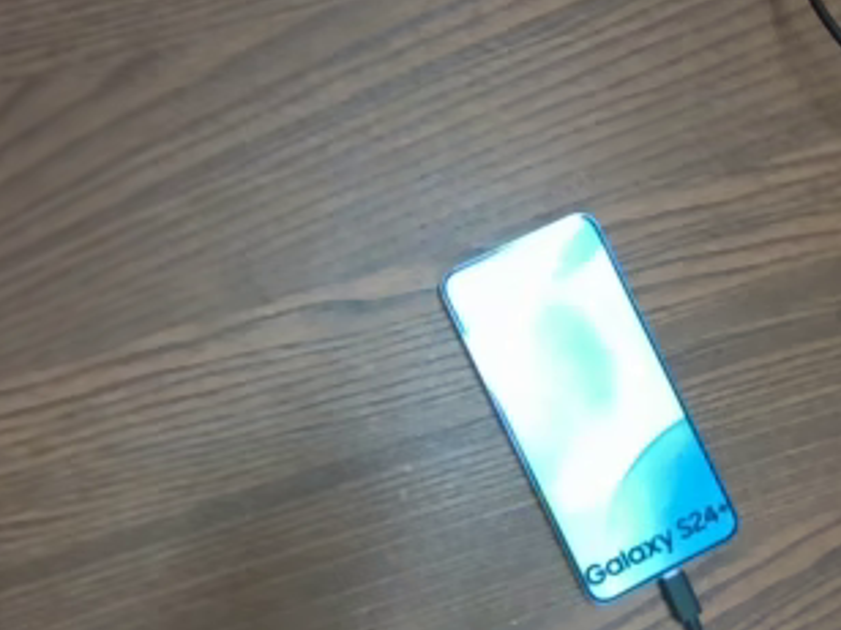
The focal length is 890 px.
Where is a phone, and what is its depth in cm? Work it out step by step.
Pixel: (542, 306)
Endpoints: (511, 241), (667, 571)
Span in pixels = sqrt((667 - 511)**2 + (571 - 241)**2) = 365 px
Real span ~ 15.8 cm
Distance from the camera = focal length * real span / span in pixels = 890 * 15.8 / 365 = 38.5 cm
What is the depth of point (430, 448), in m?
0.381
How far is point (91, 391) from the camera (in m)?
0.362
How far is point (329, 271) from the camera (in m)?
0.380
